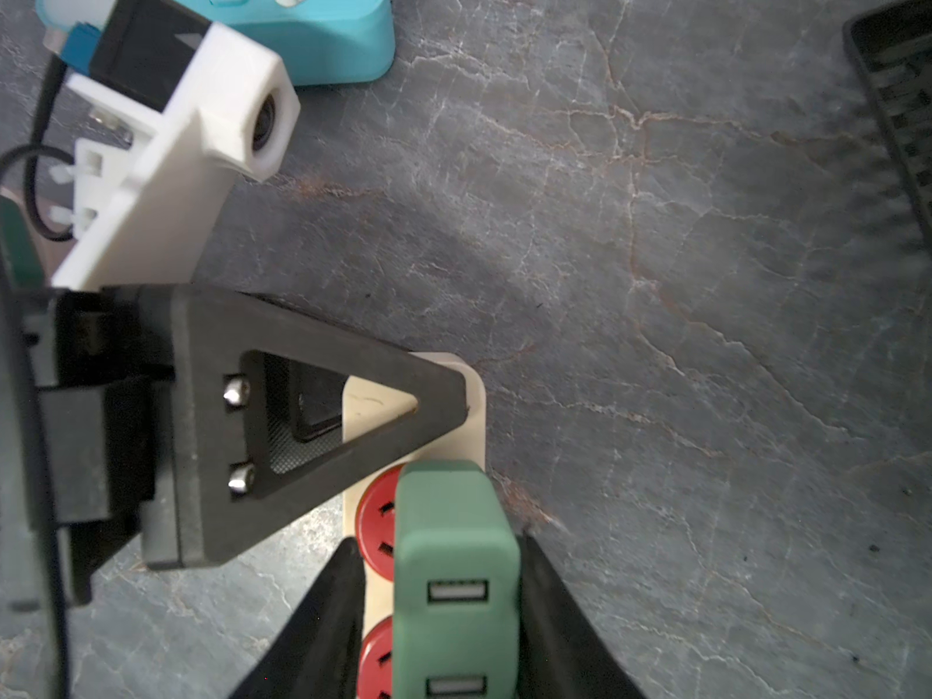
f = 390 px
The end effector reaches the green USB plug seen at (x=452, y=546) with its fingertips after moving 0.1 inches to the right, 0.6 inches up and 0.3 inches back.
